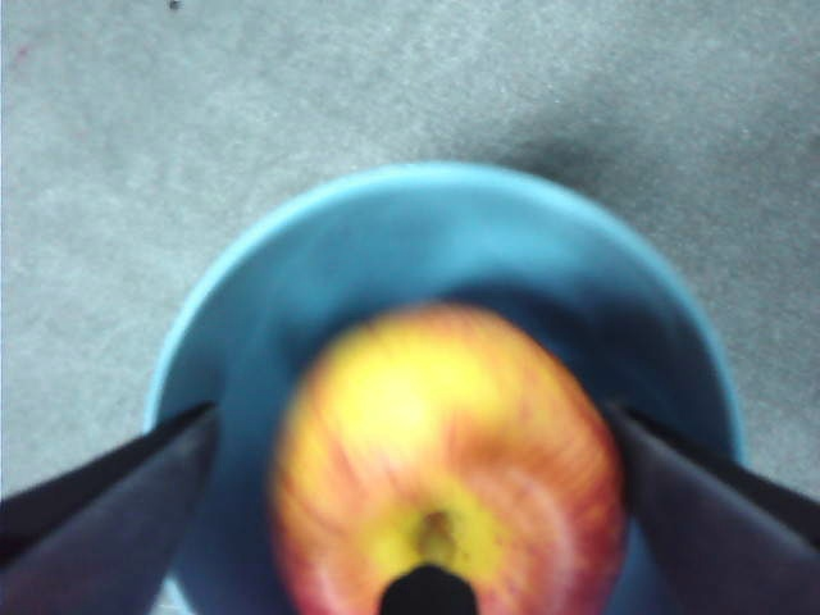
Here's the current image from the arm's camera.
how much do we translate the arm in the plane perpendicular to the gripper's axis to target the blue bowl at (377,240)
Give it in m. Roughly is fine. Count right and up as positive.
[-0.01, +0.04]

0.01 m forward along the gripper axis — would that still leave it short of the blue bowl at (377,240)? (Y/N)
Y

Fingertips to the apple at (440,442), what's the distance? Give it in m. Roughly is fine.
0.03

